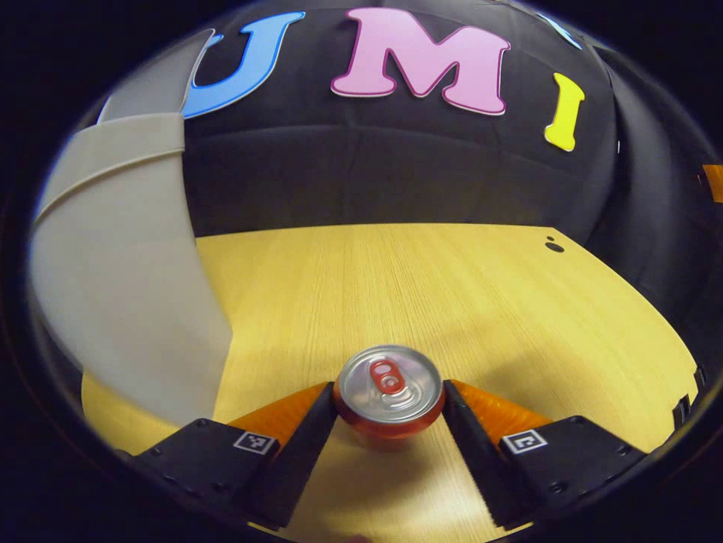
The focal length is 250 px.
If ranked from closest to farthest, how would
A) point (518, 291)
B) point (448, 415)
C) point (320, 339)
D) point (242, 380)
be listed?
point (448, 415), point (242, 380), point (320, 339), point (518, 291)

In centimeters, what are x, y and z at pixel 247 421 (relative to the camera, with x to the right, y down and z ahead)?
(-5.9, 8.2, 8.6)

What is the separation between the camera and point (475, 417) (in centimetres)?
8.7

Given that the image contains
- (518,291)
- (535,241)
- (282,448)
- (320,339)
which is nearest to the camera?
(282,448)

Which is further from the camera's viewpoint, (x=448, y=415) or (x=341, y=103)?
(x=341, y=103)

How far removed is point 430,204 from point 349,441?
0.53 meters

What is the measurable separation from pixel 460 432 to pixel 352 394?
0.06 m

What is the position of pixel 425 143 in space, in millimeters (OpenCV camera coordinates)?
(120, -297, 414)

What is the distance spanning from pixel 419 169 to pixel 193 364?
533 mm

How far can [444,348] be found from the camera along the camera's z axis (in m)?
0.26

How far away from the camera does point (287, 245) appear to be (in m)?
0.48

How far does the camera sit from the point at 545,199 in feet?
1.65

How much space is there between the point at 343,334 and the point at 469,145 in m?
0.48

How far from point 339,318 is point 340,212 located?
1.031 feet

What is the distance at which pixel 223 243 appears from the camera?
0.50 m

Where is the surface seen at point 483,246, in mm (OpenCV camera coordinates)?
(264, -65, 476)

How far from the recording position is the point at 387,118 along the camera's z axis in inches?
14.72

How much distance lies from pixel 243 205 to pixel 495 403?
57.8 centimetres

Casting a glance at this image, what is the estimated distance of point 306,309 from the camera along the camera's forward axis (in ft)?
1.07

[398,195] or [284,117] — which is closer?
[284,117]

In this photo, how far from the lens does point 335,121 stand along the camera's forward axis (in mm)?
374

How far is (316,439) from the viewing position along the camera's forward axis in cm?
9.3

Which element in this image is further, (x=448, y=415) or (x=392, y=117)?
(x=392, y=117)
